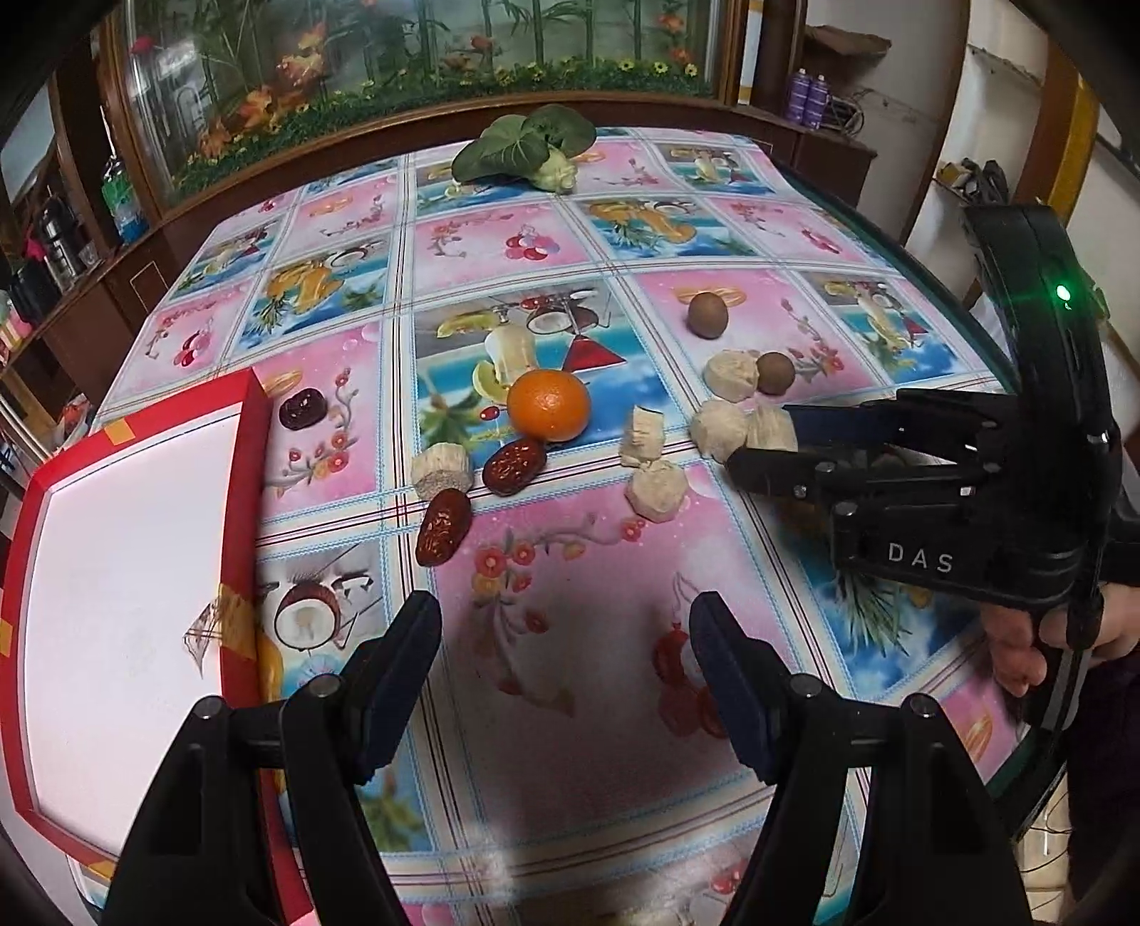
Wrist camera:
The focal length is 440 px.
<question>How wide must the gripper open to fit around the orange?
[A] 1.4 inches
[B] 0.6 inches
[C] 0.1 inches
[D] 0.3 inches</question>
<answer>A</answer>
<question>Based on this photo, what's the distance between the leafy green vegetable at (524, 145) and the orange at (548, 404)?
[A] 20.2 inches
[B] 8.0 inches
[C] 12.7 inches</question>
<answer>C</answer>
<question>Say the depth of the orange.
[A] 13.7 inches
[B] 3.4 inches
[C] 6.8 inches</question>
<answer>C</answer>
